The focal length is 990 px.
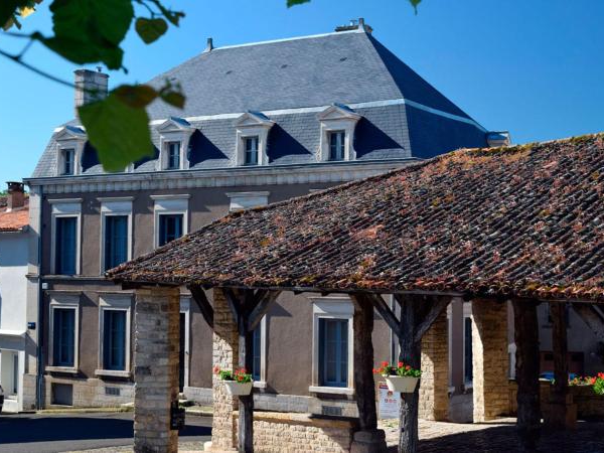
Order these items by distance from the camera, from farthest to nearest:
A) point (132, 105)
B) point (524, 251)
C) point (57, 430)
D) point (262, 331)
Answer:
point (262, 331) > point (57, 430) > point (524, 251) > point (132, 105)

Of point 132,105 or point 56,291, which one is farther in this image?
point 56,291

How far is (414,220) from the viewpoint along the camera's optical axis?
13210 mm

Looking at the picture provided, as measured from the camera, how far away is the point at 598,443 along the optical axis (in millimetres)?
14053

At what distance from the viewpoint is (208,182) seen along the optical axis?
80.7ft

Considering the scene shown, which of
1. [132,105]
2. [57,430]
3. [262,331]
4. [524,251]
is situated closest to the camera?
[132,105]

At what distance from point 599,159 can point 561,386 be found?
4631mm

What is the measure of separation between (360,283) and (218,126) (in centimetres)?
1454

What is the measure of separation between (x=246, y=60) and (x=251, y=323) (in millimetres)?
15228

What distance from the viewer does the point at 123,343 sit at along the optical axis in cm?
2587

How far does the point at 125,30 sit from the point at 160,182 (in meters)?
24.1

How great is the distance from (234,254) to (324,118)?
9.80 m

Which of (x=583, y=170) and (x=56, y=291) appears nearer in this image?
(x=583, y=170)

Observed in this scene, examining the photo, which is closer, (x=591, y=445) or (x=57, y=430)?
(x=591, y=445)

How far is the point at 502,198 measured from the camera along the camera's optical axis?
516 inches

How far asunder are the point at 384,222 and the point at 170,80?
39.3ft

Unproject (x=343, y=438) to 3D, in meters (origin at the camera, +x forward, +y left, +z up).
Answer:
(13.24, -0.56, -2.84)

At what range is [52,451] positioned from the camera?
16166 mm

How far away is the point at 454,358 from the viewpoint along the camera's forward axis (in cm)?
2271

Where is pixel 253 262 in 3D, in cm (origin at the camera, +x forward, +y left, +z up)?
(1327, 66, -48)

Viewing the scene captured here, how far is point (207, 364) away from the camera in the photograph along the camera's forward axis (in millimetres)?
24280

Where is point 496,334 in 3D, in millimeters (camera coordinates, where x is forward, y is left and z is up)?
(17947, -3542, -1968)

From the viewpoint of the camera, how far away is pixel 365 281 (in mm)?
11261
